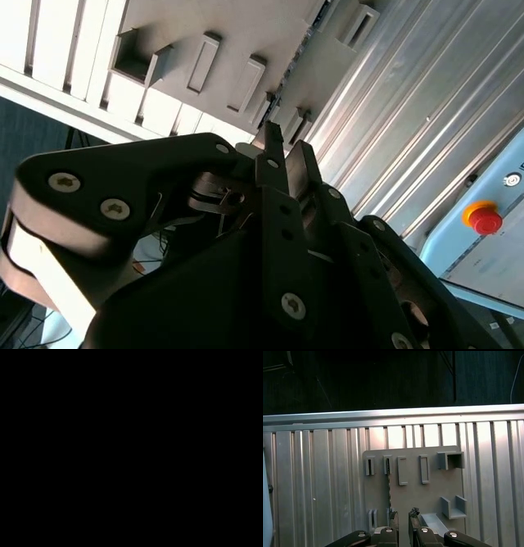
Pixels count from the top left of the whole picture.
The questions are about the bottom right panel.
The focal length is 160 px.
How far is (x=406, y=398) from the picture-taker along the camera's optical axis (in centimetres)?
116.5

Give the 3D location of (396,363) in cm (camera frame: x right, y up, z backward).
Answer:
(2.3, 64.0, -117.8)

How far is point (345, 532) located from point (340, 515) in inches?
1.47

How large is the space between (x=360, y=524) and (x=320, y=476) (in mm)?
134

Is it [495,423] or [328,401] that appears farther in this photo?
[328,401]

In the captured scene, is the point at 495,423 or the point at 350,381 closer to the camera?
the point at 495,423

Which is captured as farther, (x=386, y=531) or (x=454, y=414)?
(x=454, y=414)

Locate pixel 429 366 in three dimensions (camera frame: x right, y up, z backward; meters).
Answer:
(0.275, 0.630, -1.190)

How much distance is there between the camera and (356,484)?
34.4cm

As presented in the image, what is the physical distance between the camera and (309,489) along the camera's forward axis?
0.34m

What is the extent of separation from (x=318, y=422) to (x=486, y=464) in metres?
0.38

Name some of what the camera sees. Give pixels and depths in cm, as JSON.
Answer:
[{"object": "grey holder", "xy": [434, 498], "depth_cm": 34.4}]

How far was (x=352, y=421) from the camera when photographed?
1.154 feet

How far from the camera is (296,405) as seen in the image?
1.13 meters

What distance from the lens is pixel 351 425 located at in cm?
34.9

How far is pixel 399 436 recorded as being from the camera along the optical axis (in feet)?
1.16

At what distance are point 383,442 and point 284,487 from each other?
231 millimetres

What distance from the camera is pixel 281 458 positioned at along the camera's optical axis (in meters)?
0.34
